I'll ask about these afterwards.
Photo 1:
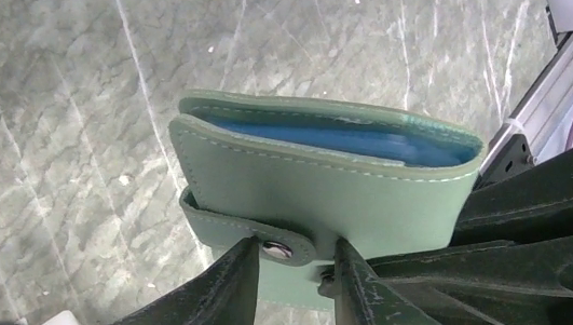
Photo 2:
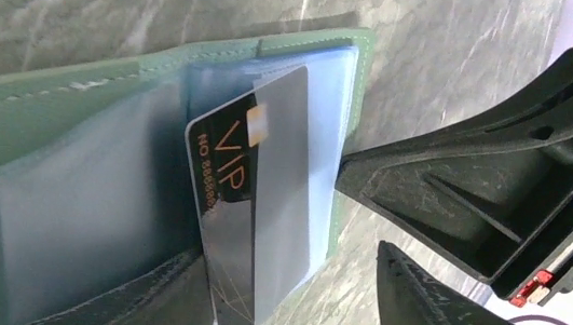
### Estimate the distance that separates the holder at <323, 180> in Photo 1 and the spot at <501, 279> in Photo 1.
6.0 centimeters

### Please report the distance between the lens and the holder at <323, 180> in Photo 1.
11.6 centimeters

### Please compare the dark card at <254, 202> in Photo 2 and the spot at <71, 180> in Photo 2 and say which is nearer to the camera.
the spot at <71, 180> in Photo 2

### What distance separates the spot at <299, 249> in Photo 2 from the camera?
17.8 centimeters

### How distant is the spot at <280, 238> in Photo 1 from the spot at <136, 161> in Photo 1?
17.1 centimeters

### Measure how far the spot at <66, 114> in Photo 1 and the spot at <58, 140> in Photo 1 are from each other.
1.5 centimeters

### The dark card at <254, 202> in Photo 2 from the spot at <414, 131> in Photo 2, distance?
14.3 centimeters

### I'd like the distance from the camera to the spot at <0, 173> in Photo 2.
9.8 centimeters

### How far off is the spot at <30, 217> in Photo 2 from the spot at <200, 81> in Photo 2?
5.3 centimeters

